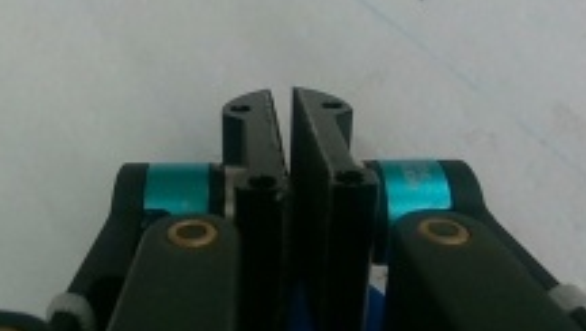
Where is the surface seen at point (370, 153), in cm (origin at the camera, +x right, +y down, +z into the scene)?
(1.5, -0.3, 12.0)

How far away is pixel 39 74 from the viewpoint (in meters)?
0.125

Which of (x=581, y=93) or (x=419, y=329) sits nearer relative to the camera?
(x=419, y=329)

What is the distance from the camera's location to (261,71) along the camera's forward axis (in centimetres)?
12.7

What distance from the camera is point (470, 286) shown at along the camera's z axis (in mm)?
67

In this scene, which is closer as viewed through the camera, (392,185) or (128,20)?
(392,185)

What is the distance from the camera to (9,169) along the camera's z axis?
117mm

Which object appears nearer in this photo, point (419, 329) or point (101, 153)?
point (419, 329)

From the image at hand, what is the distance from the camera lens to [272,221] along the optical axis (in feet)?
0.266

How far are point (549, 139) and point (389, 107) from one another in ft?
0.104

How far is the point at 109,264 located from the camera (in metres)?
0.077

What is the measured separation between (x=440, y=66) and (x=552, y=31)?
26 millimetres

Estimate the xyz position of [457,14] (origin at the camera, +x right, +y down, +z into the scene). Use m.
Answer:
(0.036, -0.033, 0.134)

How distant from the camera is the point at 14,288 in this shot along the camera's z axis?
10.9 centimetres

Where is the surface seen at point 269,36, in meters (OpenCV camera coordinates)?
(-0.005, -0.029, 0.131)

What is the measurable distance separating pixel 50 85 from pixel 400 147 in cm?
7.6

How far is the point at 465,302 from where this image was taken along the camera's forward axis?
6.4 cm

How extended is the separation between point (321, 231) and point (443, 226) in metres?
0.016

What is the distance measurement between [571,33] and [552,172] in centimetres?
3.3

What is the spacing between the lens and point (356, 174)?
8.3 centimetres

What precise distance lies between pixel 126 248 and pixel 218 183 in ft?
0.057
